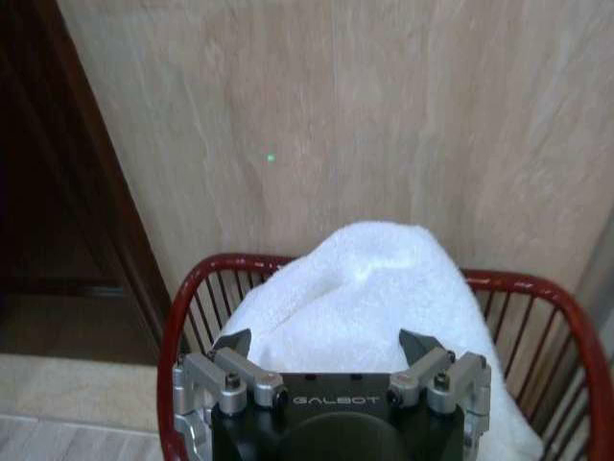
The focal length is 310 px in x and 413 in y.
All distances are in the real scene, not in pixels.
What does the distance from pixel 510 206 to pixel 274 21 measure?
0.241 m

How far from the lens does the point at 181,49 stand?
10.50 inches

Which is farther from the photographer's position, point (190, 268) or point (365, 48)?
point (190, 268)

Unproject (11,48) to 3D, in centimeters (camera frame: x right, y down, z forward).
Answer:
(-26.4, -12.3, 27.2)

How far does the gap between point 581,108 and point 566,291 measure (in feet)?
0.450

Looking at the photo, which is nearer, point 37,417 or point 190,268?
point 190,268

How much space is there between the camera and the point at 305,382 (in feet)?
0.450

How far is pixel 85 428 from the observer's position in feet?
2.286

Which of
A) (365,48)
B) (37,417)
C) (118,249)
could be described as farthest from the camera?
(37,417)

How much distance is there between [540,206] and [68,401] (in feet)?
3.151

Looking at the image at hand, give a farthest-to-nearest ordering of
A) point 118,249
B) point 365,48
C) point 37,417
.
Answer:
1. point 37,417
2. point 118,249
3. point 365,48

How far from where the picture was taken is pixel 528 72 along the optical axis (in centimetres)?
23.3

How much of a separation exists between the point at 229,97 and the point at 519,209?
276mm

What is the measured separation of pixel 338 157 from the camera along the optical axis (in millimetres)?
290

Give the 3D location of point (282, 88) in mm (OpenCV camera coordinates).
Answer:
(-24, -95, 269)

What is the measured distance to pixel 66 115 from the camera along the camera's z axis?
292 mm

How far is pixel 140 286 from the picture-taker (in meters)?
0.392

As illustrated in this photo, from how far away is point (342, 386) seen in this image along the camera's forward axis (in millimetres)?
133

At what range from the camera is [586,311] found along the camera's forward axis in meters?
0.294

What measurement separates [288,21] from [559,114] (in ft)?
0.724

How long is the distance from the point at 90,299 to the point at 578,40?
2.606ft

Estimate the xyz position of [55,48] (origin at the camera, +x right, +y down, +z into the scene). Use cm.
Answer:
(-22.1, -12.1, 26.6)

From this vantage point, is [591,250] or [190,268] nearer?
[591,250]
